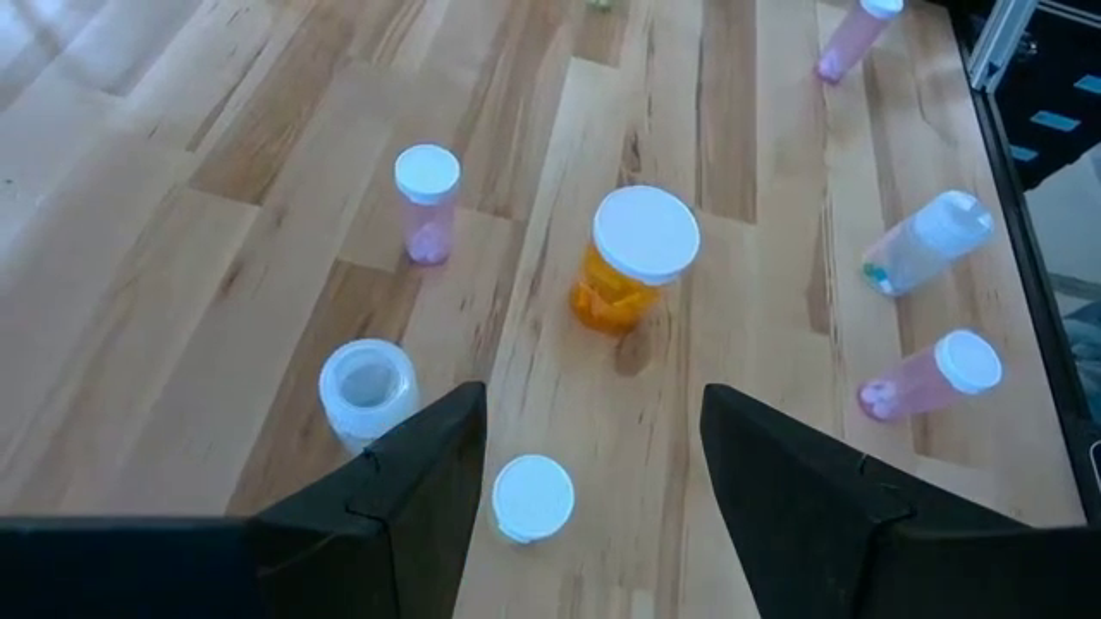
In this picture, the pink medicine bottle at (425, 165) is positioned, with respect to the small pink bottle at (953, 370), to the left.
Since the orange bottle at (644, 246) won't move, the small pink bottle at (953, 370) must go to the left in the image to meet it.
